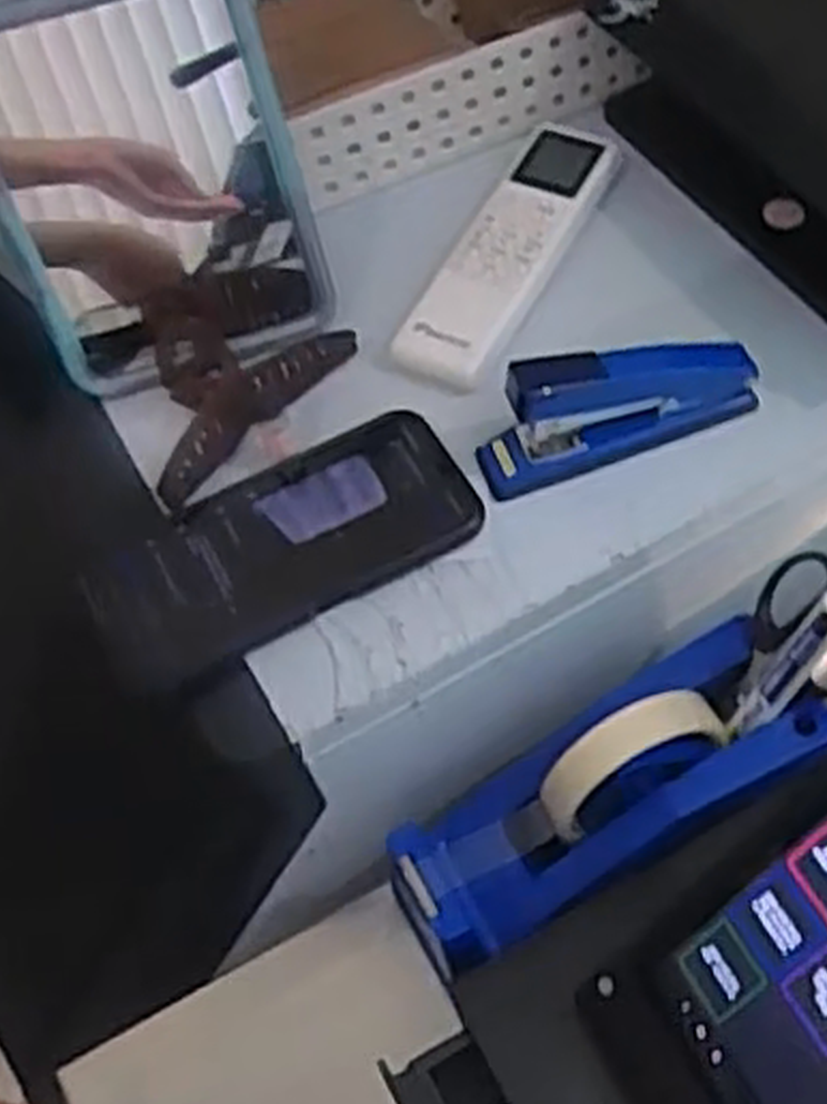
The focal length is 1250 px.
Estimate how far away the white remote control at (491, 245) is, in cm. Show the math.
Opposite edges: (586, 133), (426, 380)
Real size parallel to the image plane ≈ 15.1 cm
Apparent size = √((586 − 426)² + (380 − 133)²) = 294 px
Depth = focal length × real size / apparent size = 1250 × 15.1 / 294 = 64.2 cm
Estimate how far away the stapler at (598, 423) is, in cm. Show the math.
Opposite edges: (474, 455), (751, 355)
Real size parallel to the image plane ≈ 13.4 cm
Apparent size = √((751 − 474)² + (455 − 355)²) = 294 px
Depth = focal length × real size / apparent size = 1250 × 13.4 / 294 = 57.0 cm
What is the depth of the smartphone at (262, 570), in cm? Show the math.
Opposite edges: (106, 644), (454, 459)
Real size parallel to the image plane ≈ 17.7 cm
Apparent size = √((454 − 106)² + (644 − 459)²) = 394 px
Depth = focal length × real size / apparent size = 1250 × 17.7 / 394 = 56.2 cm
